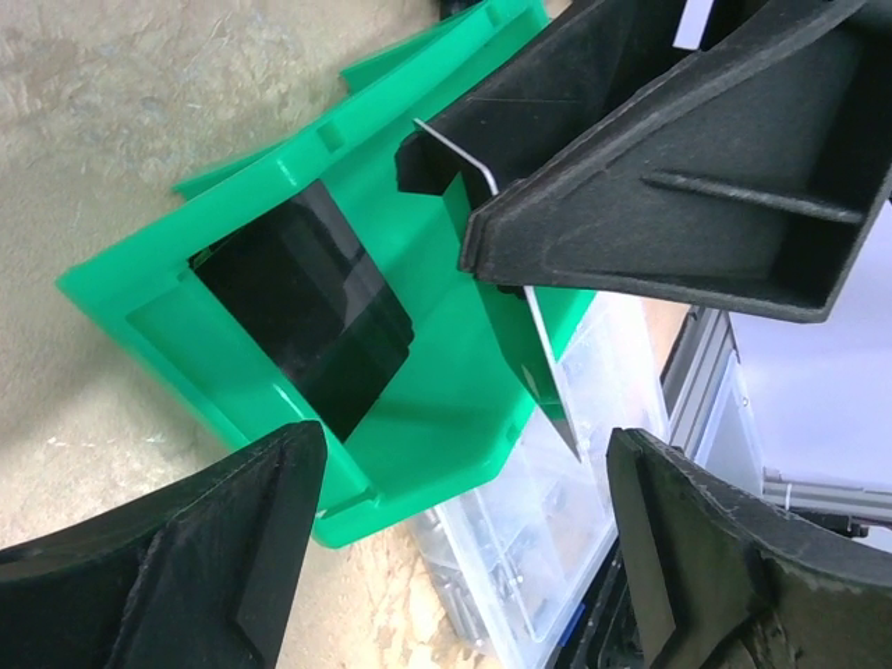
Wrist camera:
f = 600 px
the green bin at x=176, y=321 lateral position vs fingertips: 76 millimeters left
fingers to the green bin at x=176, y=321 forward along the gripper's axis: 27 millimeters
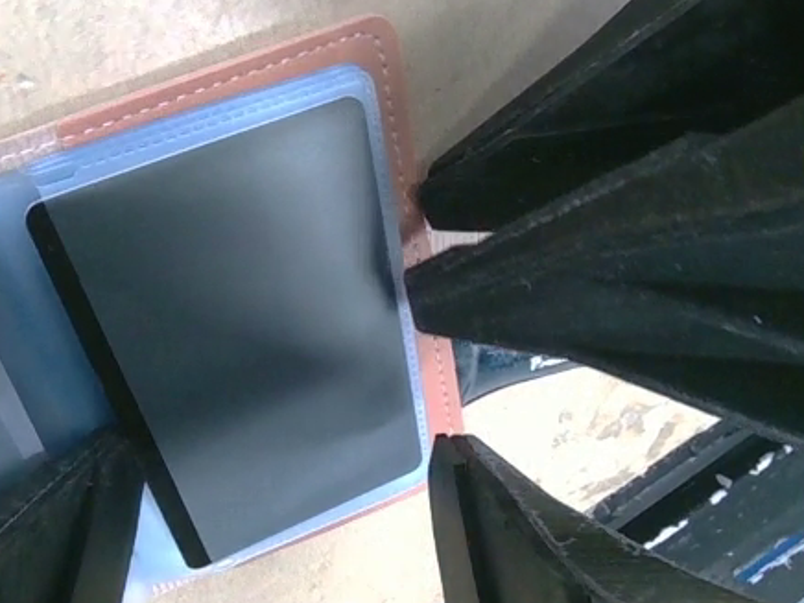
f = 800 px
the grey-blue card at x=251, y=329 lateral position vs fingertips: 6 millimeters left
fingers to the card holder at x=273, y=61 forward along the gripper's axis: 37 millimeters
